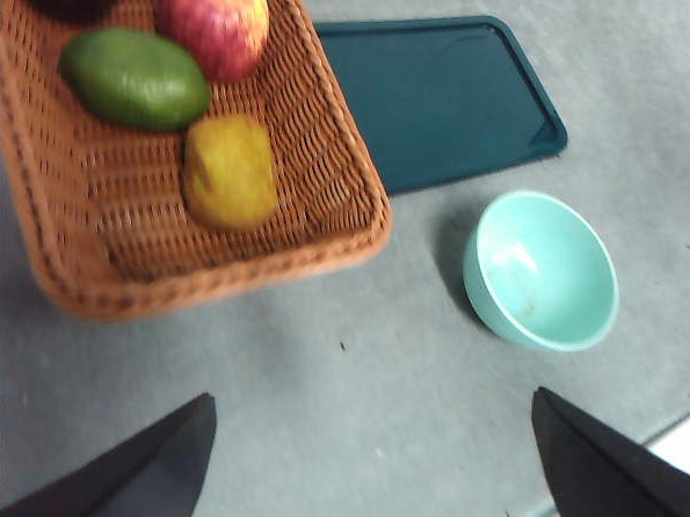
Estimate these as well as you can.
Q: Relative to the gripper, is the basket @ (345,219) on the left? Reply YES or NO.
A: YES.
Q: How far do you have to raise or lower the gripper, in its own frame, to point straight at the golden oval fruit? Use centimetres. Roughly is fine.
A: Up by 2cm.
Q: Does the golden oval fruit lie left or right of the jaws?
A: Left.
Q: What is the depth gap between the gripper fingertips and the basket, along the approach direction only? Use centimetres. Roughly is fine.
A: Approx. 23cm.
